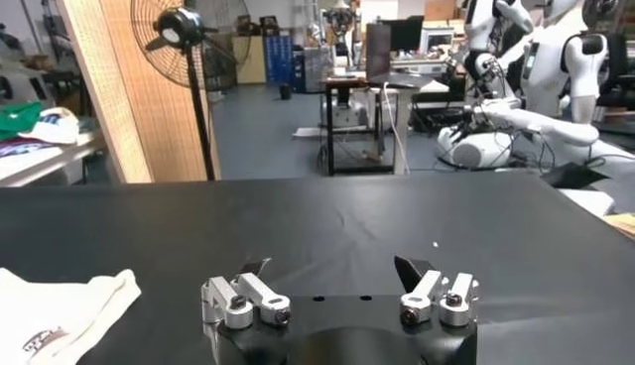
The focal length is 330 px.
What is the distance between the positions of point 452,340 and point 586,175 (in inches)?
76.33

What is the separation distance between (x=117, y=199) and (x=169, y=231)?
7.04 inches

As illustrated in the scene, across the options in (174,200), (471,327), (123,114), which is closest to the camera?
(471,327)

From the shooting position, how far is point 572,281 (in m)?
0.352

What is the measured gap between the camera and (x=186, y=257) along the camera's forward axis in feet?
1.379

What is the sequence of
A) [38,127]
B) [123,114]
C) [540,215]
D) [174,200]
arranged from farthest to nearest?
[123,114], [38,127], [174,200], [540,215]

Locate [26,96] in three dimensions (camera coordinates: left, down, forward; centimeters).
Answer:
(204.7, -63.3, 226.0)

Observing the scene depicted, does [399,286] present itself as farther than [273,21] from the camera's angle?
No

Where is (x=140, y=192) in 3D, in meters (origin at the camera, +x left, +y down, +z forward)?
(0.331, 0.010, 0.600)

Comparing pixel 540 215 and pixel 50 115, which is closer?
pixel 540 215

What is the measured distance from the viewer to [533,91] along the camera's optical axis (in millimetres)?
1513

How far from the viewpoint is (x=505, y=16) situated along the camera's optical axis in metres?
2.157

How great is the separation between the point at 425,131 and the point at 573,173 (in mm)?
2015

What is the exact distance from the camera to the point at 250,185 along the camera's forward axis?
60.3 centimetres

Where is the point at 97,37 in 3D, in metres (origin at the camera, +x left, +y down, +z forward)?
(0.766, -0.519, 1.116)

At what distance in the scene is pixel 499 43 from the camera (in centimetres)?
238.6

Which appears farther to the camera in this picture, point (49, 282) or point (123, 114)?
point (123, 114)

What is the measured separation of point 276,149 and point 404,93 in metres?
1.893

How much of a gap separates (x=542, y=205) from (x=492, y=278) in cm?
21.1

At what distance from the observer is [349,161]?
282.9cm

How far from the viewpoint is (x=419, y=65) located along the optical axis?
10.180ft

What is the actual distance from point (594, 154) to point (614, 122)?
285.9cm

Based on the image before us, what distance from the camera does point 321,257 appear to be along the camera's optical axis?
16.04 inches
